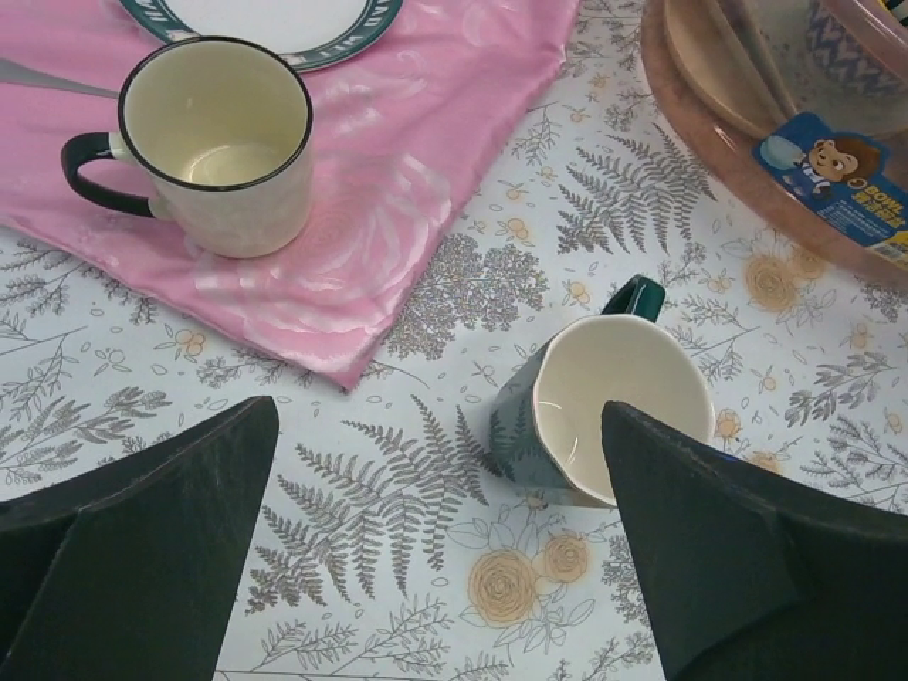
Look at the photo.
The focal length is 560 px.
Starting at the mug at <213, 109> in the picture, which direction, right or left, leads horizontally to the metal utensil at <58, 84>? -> left
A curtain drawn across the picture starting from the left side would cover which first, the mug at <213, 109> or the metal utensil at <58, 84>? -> the metal utensil
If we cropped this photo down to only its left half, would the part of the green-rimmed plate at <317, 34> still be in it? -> yes
